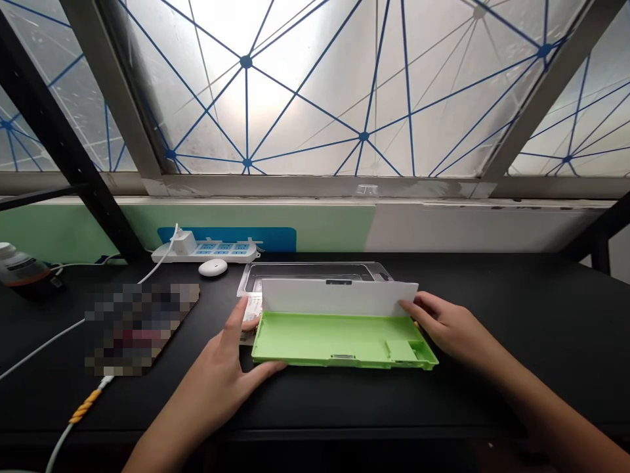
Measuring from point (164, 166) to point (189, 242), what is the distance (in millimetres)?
242

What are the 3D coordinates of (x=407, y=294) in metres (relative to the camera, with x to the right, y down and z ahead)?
(0.134, 0.112, 0.323)

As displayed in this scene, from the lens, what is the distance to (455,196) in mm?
584

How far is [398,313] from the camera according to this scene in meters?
0.332

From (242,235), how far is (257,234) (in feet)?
0.131

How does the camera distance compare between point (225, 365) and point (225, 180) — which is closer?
point (225, 365)

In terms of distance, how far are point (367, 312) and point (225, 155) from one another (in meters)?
0.507

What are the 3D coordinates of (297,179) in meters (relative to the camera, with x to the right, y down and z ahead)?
(-0.045, -0.187, 0.508)

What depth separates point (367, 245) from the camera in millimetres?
575

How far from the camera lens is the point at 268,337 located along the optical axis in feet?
0.930

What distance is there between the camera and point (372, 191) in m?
0.490

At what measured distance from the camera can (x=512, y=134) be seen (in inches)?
19.76

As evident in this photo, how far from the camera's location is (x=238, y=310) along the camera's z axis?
0.825 ft

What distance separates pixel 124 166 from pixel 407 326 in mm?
756

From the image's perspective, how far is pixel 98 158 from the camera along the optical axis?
0.448 meters

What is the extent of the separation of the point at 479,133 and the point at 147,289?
849mm

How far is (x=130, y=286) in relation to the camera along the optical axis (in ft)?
1.208

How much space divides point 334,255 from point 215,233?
0.338 meters

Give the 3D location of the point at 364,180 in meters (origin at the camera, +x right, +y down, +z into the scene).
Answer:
(0.120, -0.185, 0.531)
